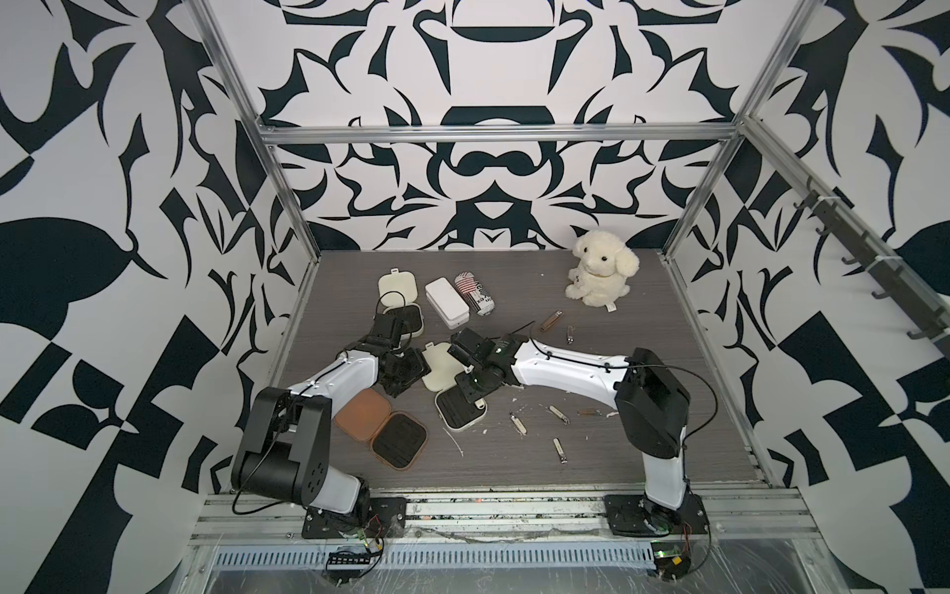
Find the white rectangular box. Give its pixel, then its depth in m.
(440, 292), 1.064 m
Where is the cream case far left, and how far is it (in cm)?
(398, 288), 111.3 cm
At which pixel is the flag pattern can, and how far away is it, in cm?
(466, 283), 110.3 cm
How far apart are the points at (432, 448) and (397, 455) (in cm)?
7.8
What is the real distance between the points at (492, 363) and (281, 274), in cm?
76.2
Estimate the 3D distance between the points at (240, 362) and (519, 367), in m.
0.705
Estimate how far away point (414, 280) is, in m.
1.113
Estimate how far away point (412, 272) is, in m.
1.126
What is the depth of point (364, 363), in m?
0.620
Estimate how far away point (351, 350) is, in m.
0.655
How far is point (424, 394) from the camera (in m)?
0.918
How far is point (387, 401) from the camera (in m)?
0.886
